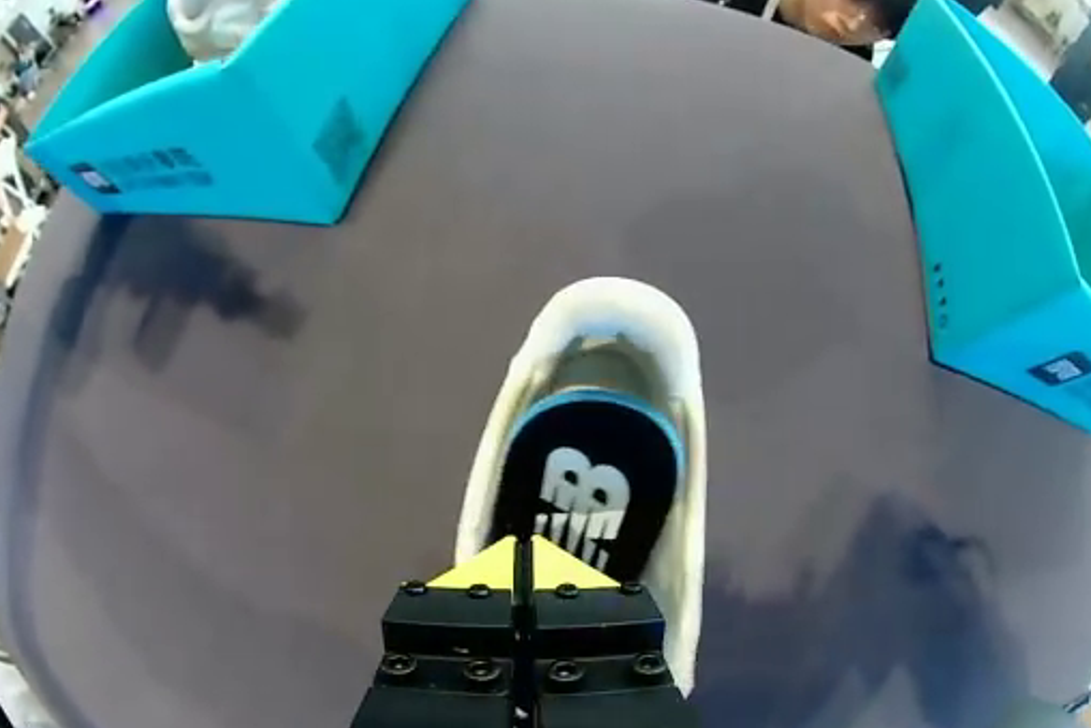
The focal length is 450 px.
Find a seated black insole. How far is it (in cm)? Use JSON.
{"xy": [589, 477], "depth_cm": 13.3}
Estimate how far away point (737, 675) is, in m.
0.187
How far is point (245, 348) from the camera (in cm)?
24.9
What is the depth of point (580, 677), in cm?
6.1
